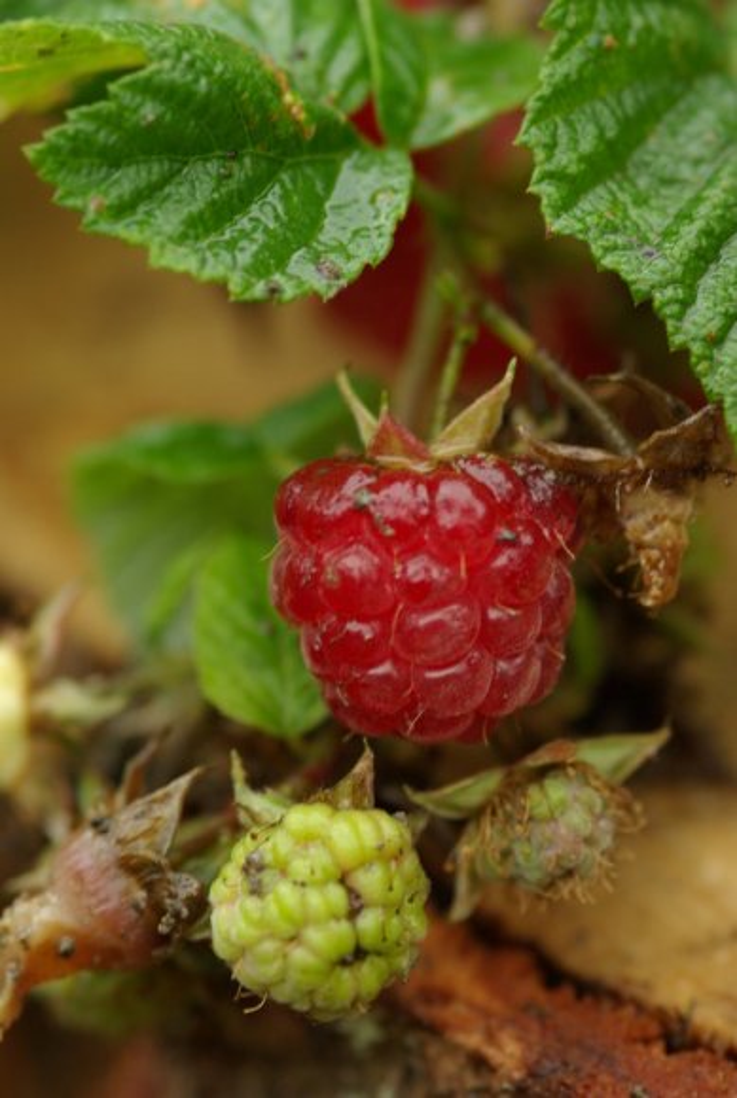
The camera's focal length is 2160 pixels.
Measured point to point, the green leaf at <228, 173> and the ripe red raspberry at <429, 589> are 1.2 inches apart.
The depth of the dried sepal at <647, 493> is 5.0 inches.
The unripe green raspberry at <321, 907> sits 4.6 inches from the camera.
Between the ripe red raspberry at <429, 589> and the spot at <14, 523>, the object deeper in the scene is the spot at <14, 523>.
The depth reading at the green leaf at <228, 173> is 5.2 inches.
